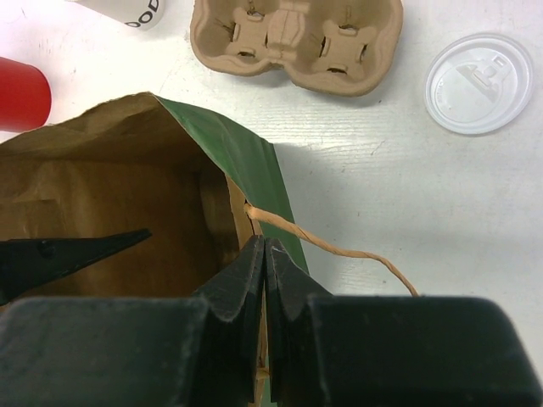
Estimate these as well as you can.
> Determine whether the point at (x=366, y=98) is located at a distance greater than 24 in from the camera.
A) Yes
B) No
B
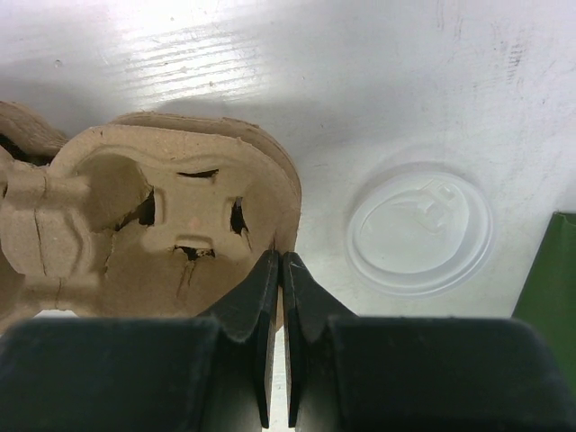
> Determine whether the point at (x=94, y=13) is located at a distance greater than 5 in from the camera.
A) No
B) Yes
B
